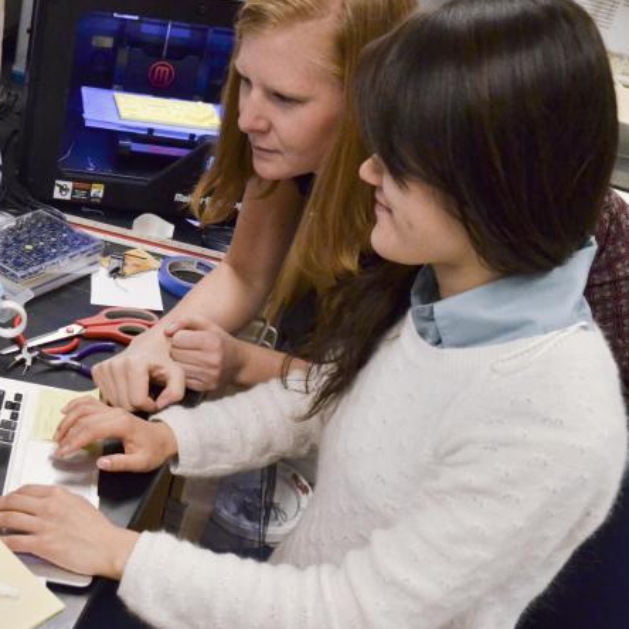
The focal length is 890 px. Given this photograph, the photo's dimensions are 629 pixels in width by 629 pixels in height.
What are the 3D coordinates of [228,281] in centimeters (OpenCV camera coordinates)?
(-13, -5, 134)

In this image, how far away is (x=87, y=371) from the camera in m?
1.12

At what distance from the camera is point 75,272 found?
1.31 m

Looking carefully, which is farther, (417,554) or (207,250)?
(207,250)

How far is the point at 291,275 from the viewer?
127 cm

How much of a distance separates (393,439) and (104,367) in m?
0.40

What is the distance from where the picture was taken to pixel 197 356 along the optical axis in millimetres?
1168

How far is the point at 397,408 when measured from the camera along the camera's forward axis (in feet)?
2.86

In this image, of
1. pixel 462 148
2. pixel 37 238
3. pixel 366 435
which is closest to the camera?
pixel 462 148

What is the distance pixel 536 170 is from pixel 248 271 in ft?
2.30

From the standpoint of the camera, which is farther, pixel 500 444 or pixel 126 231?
pixel 126 231

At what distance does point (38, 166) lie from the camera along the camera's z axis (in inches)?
57.6

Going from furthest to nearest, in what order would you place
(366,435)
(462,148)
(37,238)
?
(37,238) > (366,435) > (462,148)

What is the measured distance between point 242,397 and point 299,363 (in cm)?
10

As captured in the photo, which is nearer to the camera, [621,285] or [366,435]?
[366,435]

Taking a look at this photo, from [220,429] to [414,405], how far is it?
30 cm

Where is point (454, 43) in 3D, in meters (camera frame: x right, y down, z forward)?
(0.12, -0.22, 0.74)

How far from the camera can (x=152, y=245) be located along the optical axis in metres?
1.45

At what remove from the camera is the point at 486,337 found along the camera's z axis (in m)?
0.81

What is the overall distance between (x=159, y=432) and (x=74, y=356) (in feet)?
0.66

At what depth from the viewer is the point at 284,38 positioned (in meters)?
1.09

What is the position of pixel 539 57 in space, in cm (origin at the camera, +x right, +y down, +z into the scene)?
(18, -21, 72)

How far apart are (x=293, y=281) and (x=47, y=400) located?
0.41m
